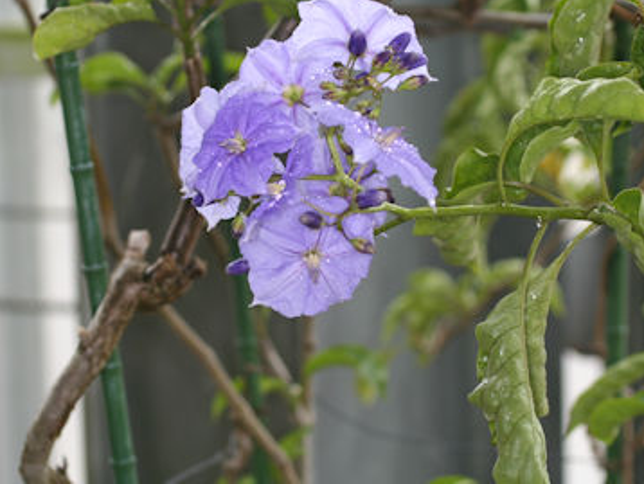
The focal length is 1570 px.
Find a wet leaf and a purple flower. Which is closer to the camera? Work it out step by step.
Wet leaf: pixel (87, 24), depth ~ 71.6 cm
Purple flower: pixel (193, 146), depth ~ 61.9 cm
Comparison: 61.9 < 71.6
Closer: purple flower
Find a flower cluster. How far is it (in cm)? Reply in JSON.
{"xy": [306, 152], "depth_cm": 59.9}
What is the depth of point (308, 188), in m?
0.60
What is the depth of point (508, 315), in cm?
63.2
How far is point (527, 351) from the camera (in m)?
0.63
